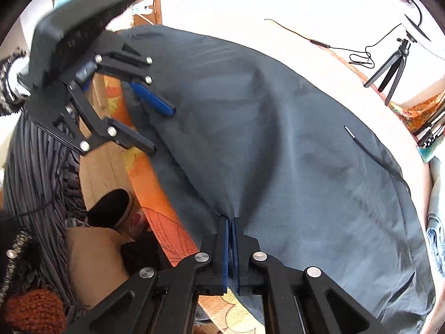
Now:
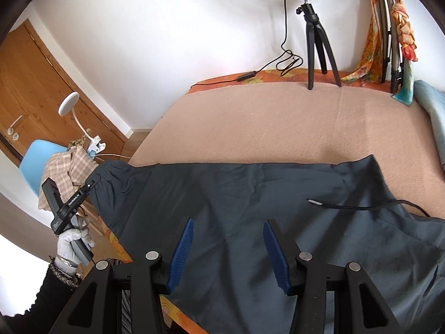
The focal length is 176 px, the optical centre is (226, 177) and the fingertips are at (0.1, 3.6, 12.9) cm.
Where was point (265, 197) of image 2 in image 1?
[309, 97]
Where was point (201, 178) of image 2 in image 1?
[257, 57]
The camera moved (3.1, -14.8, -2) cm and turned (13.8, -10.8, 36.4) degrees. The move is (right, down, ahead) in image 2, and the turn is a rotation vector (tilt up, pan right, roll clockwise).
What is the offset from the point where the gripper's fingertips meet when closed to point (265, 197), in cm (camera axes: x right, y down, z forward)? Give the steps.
In image 1: (309, 97)
Lens distortion: too large to triangulate
Estimated depth ≈ 23.4 cm
Right of the camera ≈ 5.3 cm
Down from the camera ≈ 2.8 cm
Offset = (right, down, depth) − fingertips = (5.3, 2.8, 23.4) − (0.1, 3.6, 12.9) = (5.2, -0.8, 10.5) cm
Between the fingers? no
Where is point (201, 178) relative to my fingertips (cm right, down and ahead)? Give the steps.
In image 1: (257, 57)
Lens distortion: too large to triangulate
Estimated depth ≈ 29.8 cm
Right of the camera = (x − centre x) × depth ÷ focal length = (201 − 226) × 29.8 ÷ 176 = -4.2 cm
Down from the camera = (y − centre y) × depth ÷ focal length = (178 − 177) × 29.8 ÷ 176 = 0.2 cm
Offset = (right, down, depth) − fingertips = (-4.2, 0.2, 29.8) − (0.1, 3.6, 12.9) = (-4.3, -3.4, 16.9) cm
Between the fingers? no
